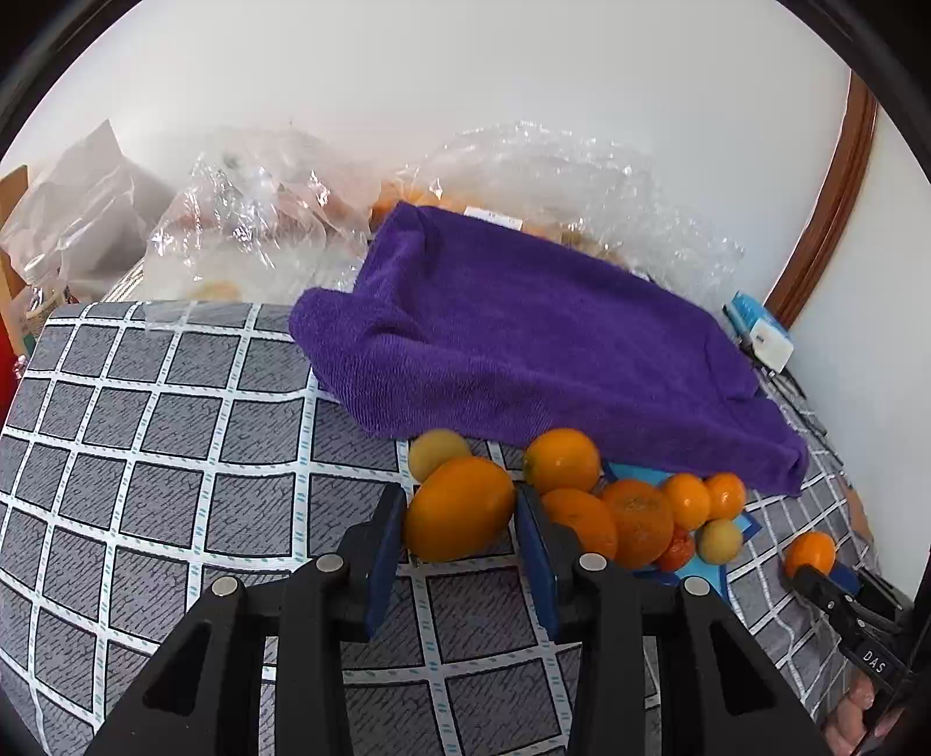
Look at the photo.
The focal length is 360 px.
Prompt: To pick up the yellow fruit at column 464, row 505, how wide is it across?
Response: around 4.0 cm

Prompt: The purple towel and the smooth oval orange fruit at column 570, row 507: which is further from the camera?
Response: the purple towel

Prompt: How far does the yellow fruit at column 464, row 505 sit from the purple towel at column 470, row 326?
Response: around 13.6 cm

